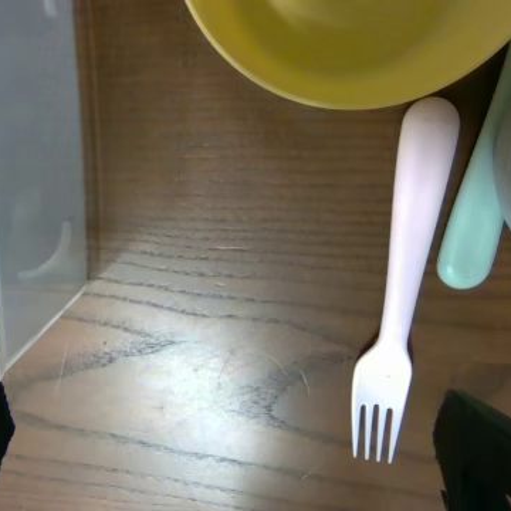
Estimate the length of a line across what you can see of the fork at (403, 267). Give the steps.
Actual size ≈ 16.8 cm
Edges: (366, 459), (436, 98)
Size in the image = sqrt((436 - 366)^2 + (459 - 98)^2) = 368 px
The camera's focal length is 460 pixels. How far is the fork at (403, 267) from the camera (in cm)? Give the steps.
Depth = focal length * actual size / size in the image = 460 * 16.8 / 368 = 21.0 cm
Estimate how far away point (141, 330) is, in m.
0.227
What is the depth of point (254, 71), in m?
0.149
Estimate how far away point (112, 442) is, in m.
0.246
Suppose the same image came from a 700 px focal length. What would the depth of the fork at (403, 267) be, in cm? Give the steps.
Depth = focal length * actual size / size in the image = 700 * 16.8 / 368 = 32.0 cm
